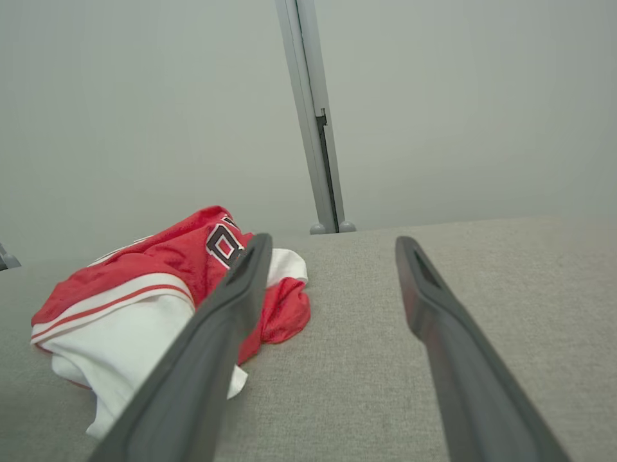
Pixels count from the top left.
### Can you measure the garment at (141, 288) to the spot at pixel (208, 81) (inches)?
21.8

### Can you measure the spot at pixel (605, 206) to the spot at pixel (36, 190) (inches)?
54.1

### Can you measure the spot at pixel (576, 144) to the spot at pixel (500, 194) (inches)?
6.5

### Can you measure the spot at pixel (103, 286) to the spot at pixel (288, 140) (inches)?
20.1

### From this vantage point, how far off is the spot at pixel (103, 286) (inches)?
9.2

